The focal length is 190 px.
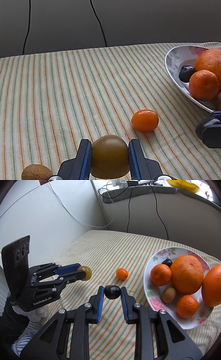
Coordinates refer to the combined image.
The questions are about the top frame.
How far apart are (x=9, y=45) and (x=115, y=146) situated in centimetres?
43.7

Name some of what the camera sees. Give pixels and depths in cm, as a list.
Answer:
- greenish-brown fruit [109,156]: 11.5 cm

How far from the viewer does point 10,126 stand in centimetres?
18.8

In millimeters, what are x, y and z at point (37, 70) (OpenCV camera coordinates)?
(-110, -29, 269)

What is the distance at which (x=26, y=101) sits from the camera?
220mm

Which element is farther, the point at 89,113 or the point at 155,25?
the point at 155,25

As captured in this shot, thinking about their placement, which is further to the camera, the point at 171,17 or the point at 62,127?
the point at 171,17

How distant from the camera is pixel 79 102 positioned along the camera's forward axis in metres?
0.227

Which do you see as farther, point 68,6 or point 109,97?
point 68,6

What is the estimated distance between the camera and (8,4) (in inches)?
14.36

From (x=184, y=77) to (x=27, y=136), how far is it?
209mm

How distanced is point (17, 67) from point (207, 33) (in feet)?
2.110

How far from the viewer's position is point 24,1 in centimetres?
37.5

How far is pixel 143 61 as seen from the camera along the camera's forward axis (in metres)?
0.314

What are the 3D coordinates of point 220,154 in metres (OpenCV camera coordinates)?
(0.122, 0.070, 0.174)

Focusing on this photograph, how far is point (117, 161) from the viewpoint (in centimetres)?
11.5

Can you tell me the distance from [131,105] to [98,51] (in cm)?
13.6

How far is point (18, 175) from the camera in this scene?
0.146 metres
